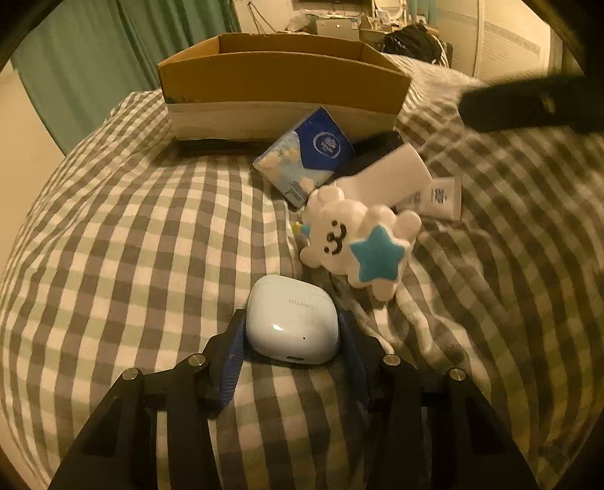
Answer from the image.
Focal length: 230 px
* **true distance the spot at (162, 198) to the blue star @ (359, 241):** 12.1 cm
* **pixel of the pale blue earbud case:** (293, 320)
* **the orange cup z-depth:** Not found
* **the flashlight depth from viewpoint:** No flashlight in view
